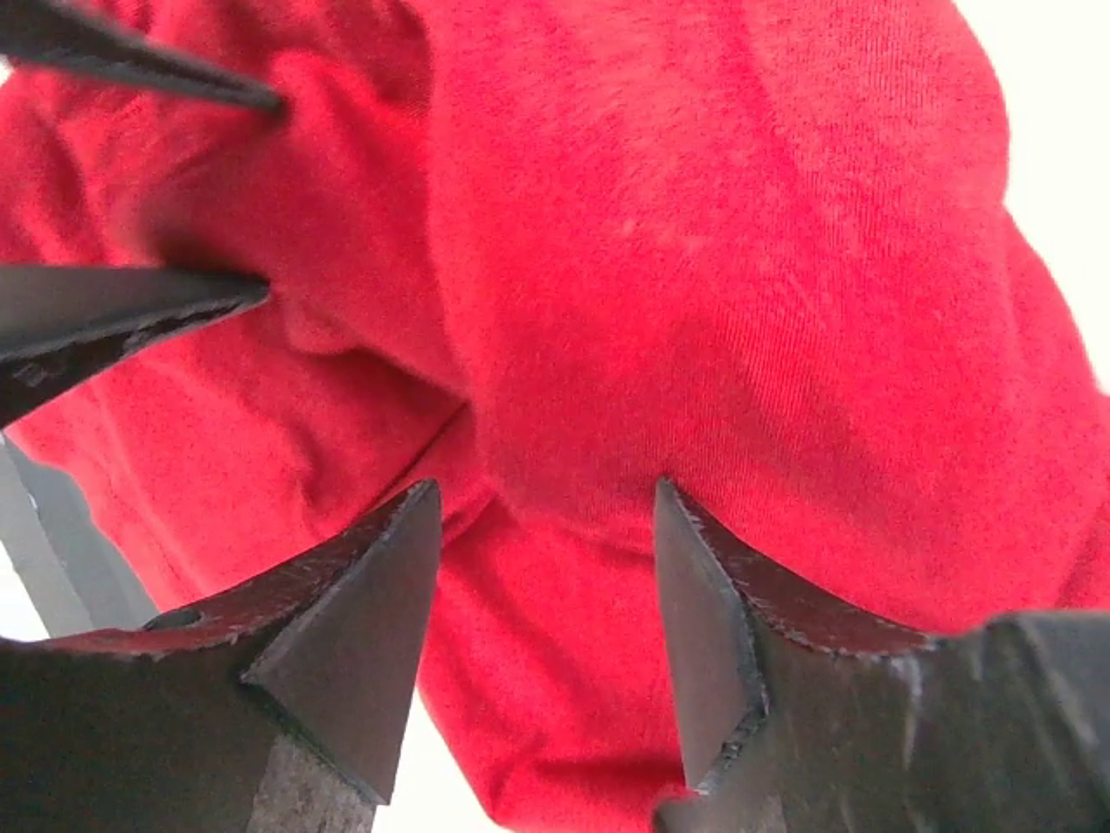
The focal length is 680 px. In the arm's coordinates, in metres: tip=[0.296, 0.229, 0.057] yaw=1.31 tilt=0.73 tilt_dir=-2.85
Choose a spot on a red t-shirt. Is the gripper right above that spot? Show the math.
Red t-shirt: pixel (583, 250)
Going straight down, the gripper lands at: (544, 497)
Gap right in the image ≈ 0.018 m
Gap up in the image ≈ 0.053 m
Image right, in the arm's axes = (cos(yaw), sin(yaw)) = (cos(1.31), sin(1.31)) = (0.258, 0.966)
Image up, in the arm's axes = (-sin(yaw), cos(yaw)) = (-0.966, 0.258)
Move = gap right × image right + gap up × image up = 0.018 × (0.258, 0.966) + 0.053 × (-0.966, 0.258) = (-0.047, 0.031) m
Goal = tip + move = (0.296, 0.229) + (-0.047, 0.031) = (0.249, 0.260) m
Length of the move = √((-0.047)² + 0.031²) = 0.056 m
Lined up (within 0.02 m)? 0.056 ≥ 0.02, so no
